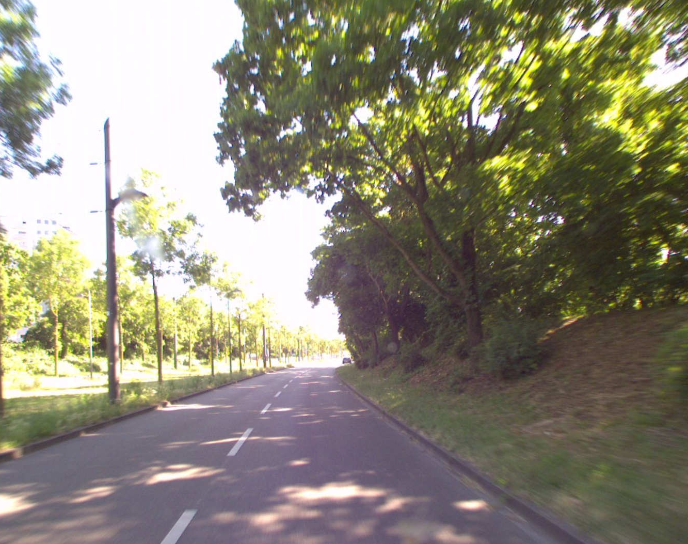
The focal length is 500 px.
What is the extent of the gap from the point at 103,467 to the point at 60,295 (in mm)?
27212

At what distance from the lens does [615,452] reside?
18.6ft

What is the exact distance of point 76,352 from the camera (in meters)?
53.5

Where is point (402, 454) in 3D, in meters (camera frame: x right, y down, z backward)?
(0.91, 2.83, -7.67)

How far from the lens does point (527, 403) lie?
9103mm

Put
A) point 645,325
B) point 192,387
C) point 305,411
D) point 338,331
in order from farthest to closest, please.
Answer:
point 338,331 → point 192,387 → point 305,411 → point 645,325

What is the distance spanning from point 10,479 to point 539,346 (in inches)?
454

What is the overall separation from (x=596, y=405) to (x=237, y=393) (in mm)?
16270

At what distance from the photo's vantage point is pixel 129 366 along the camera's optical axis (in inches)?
2515

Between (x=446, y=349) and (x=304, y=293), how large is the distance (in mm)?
19695

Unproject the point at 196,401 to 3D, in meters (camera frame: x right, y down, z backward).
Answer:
(-5.34, 4.58, -17.16)

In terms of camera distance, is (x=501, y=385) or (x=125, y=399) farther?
(x=125, y=399)

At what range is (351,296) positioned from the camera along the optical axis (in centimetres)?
2467

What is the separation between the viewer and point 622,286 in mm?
12304

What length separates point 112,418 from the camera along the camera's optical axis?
36.1 ft

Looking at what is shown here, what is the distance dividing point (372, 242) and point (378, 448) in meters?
8.48

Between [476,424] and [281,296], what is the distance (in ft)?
171

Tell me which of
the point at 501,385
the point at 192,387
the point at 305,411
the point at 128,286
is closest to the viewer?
the point at 501,385

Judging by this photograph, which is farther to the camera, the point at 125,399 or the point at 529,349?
the point at 125,399

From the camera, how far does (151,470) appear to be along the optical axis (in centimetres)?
630

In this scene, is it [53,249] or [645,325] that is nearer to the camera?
[645,325]

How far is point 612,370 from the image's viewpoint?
8641mm

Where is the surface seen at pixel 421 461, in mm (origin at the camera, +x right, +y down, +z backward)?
(1116, 2724, -7099)
